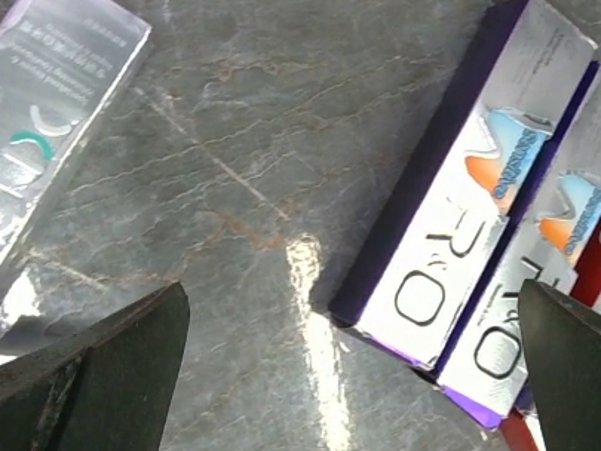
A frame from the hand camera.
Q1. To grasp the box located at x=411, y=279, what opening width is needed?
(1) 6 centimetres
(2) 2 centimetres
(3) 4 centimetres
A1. 1

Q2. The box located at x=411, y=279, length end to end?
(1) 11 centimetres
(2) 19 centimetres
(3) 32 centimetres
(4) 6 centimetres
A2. 2

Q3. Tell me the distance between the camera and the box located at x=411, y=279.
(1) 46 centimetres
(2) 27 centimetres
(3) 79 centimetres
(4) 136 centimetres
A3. 2

